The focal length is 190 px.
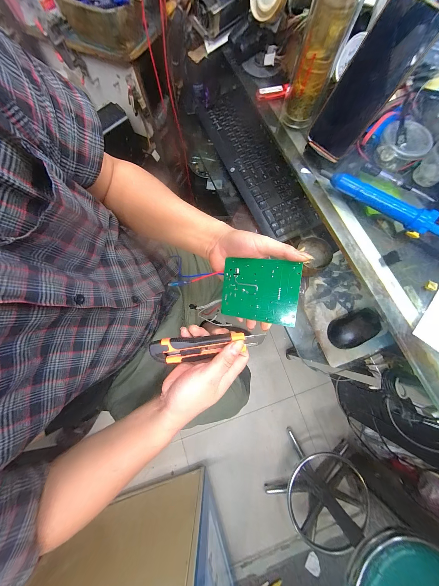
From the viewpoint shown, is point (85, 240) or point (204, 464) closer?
point (85, 240)

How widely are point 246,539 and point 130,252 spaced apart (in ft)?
5.107

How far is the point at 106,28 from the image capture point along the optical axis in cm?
39.6

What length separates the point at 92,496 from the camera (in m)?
0.249

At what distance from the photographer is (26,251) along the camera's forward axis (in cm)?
19.5

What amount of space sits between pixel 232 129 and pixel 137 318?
0.552 metres

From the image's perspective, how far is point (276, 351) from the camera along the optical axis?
1.100 m

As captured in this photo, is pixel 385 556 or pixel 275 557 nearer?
pixel 385 556

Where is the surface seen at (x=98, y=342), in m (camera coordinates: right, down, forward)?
(-0.182, 0.075, 0.293)

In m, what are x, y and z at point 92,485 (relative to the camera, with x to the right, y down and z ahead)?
(-0.162, 0.245, 0.249)

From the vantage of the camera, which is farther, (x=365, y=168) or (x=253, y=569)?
(x=253, y=569)

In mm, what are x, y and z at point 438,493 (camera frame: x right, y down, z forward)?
(800, 731, 711)

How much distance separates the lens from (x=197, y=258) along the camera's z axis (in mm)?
601

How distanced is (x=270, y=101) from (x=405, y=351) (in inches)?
21.27

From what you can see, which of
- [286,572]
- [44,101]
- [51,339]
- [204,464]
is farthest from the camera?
[286,572]

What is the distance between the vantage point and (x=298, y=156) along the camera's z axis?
1.254 ft

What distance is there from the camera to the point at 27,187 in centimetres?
18.0

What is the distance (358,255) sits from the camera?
1.110 ft

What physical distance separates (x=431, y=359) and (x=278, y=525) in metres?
1.338

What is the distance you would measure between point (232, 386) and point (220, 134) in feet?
2.216

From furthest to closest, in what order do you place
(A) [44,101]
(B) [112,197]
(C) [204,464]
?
1. (C) [204,464]
2. (B) [112,197]
3. (A) [44,101]

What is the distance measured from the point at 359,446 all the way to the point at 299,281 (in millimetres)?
1280

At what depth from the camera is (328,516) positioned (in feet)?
3.490
